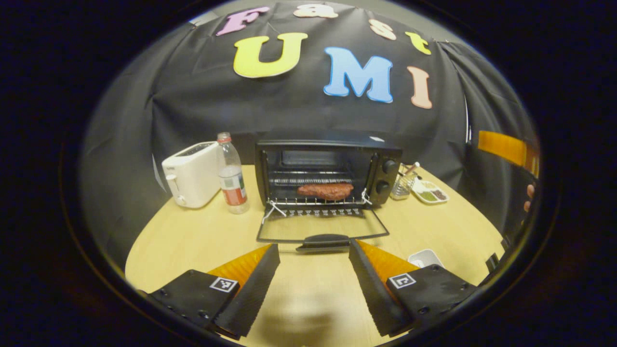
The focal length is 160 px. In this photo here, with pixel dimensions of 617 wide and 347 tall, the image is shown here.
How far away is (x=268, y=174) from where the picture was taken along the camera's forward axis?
1.187 feet

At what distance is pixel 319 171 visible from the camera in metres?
0.549

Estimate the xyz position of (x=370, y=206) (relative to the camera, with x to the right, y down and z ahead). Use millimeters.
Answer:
(179, 97, 414)

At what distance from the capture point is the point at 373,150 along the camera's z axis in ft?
1.056

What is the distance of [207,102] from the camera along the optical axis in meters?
0.506

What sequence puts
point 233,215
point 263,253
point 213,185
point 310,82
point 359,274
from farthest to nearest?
point 310,82, point 213,185, point 233,215, point 263,253, point 359,274

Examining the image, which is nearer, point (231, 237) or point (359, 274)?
point (359, 274)

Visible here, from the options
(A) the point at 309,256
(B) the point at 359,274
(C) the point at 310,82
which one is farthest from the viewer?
(C) the point at 310,82

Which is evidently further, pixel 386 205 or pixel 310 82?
pixel 310 82

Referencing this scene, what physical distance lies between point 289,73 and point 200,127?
48.7cm

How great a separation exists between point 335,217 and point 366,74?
0.703 metres

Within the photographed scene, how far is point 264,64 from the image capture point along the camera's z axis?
18.42 inches

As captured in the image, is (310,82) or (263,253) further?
(310,82)

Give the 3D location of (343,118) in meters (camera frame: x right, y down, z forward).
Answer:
(0.153, -0.292, 0.619)

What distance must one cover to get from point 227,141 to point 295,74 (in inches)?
18.50

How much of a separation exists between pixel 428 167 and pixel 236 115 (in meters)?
1.127

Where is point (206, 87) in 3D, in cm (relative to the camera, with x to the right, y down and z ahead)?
(-46.7, -46.3, 46.7)

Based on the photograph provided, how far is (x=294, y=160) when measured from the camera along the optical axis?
1.951 ft

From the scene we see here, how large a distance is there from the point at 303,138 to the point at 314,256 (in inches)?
11.52

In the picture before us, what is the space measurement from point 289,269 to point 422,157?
3.067 feet

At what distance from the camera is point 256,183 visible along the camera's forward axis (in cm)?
55.0

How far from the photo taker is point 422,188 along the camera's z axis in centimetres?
48.4

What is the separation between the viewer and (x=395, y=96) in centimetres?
57.7
